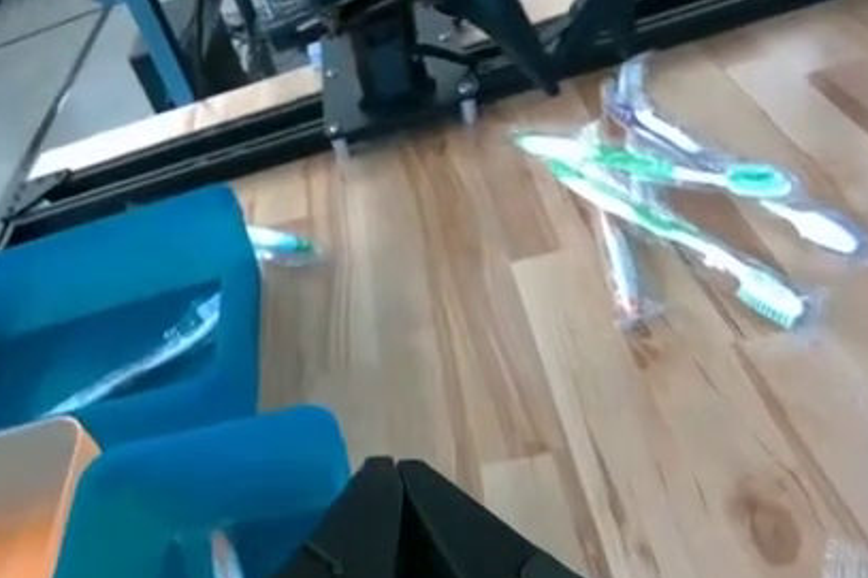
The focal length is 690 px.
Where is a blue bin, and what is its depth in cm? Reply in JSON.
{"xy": [28, 320], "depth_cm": 53.7}
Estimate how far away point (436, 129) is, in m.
0.555
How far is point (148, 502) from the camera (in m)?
0.345
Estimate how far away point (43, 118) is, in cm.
345.6
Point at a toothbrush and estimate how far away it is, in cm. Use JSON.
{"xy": [753, 182], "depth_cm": 40.5}
